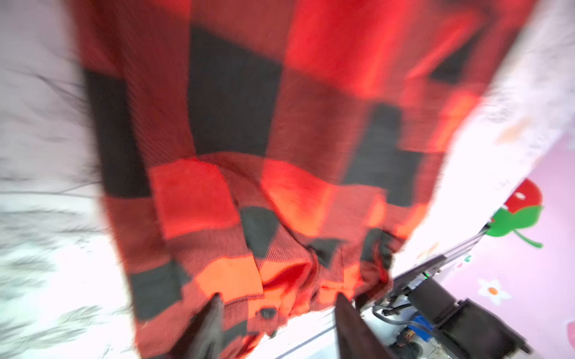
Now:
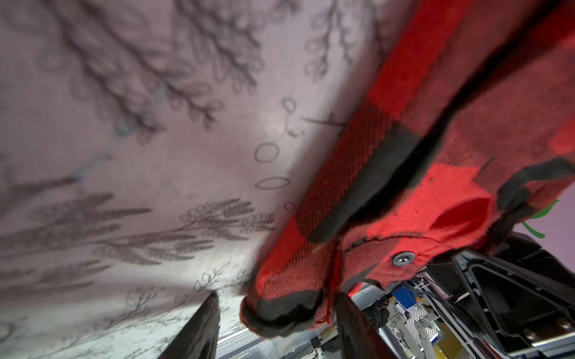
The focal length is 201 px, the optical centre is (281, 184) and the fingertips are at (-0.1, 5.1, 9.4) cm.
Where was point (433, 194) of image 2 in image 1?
[242, 272]
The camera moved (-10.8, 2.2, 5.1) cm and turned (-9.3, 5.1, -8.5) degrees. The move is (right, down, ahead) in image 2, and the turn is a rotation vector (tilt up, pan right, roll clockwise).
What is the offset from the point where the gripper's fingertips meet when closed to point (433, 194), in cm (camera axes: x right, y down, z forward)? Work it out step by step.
In image 1: (242, 272)
Lens distortion: small
Corrected for the turn = (242, 272) rotated by (9.3, -5.1, 8.5) degrees = (216, 229)
Shift in x = 216 - 433 = -217 px
Pixels from centre = 216 - 281 = -65 px
Depth = (focal length × move right - pixels from centre × move ahead) / shift = (201 × (-10.8) - (-65) × 5.1) / (-217) = (-2170.8 - (-331.5)) / (-217) = -1839.3 / (-217) = 8.5 cm
Right of the camera = (x - centre x) × depth / focal length = (433 - 281) × 8.5 / 201 = 6.4 cm
Down from the camera = (y - centre y) × depth / focal length = (194 - 184) × 8.5 / 201 = 0.4 cm
Offset = (right, down, depth) - fingertips = (6.4, 0.4, 8.5) - (-0.1, 5.1, 9.4) = (6.5, -4.7, -0.9) cm
Would the fingertips close on that exact spot? no
